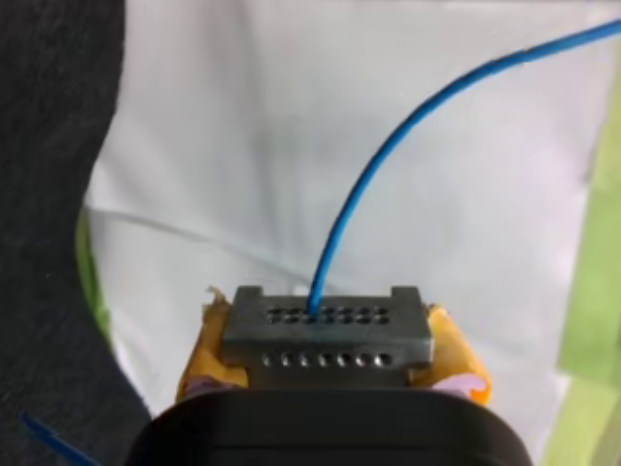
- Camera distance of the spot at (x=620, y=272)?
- ~0.311 m
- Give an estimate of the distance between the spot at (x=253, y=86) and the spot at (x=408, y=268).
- ~0.154 m
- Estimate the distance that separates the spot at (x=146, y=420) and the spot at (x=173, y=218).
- ~0.225 m
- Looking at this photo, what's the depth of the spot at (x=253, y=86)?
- ~0.380 m
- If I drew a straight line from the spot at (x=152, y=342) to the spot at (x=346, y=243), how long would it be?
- ~0.240 m
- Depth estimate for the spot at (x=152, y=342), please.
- ~0.532 m
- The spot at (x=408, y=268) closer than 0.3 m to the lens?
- no
